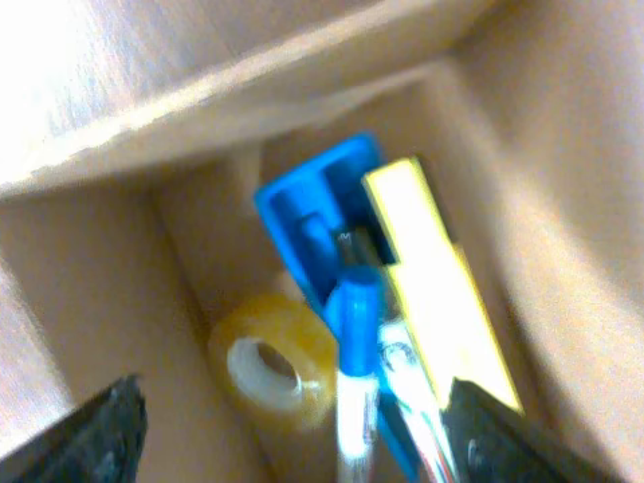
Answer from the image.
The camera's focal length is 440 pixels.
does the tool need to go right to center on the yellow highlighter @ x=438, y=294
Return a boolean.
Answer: True
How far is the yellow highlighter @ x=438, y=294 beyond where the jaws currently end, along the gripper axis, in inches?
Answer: 2.4
